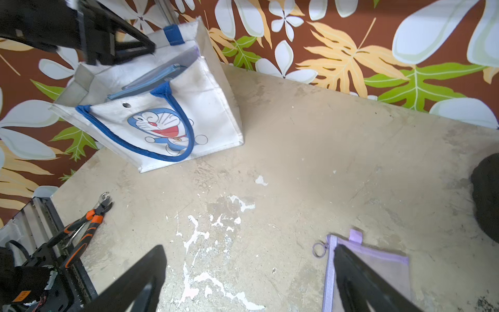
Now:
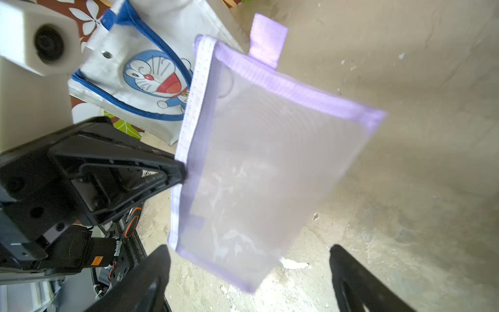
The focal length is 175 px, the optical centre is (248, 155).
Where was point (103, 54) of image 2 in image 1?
[123, 104]
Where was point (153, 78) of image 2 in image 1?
[156, 125]
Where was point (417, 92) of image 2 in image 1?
[339, 199]
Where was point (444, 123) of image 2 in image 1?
[349, 223]
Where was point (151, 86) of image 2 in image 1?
[149, 127]
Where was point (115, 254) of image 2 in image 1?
[47, 288]
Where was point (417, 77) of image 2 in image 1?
[340, 189]
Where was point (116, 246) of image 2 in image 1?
[49, 277]
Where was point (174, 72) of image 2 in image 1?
[177, 125]
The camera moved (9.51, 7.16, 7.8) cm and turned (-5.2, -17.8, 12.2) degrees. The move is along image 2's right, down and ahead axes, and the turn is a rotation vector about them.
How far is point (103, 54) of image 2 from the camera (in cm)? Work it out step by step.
Same point in image 1: (123, 104)
Lens distortion: small, but non-square pixels can throw off triangulation
Depth ≈ 27.3 cm
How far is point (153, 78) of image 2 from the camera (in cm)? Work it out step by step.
Same point in image 1: (156, 125)
Lens distortion: small, but non-square pixels can throw off triangulation
Depth ≈ 34.1 cm
